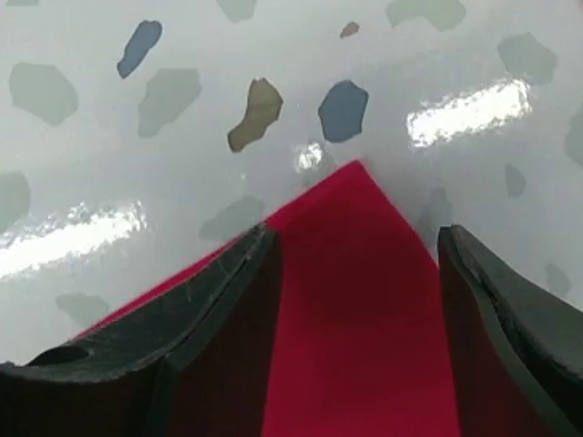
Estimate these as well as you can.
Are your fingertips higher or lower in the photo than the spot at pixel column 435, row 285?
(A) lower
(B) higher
B
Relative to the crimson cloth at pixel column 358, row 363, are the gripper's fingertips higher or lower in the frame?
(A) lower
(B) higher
B
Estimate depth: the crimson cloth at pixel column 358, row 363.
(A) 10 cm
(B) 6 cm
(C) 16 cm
C
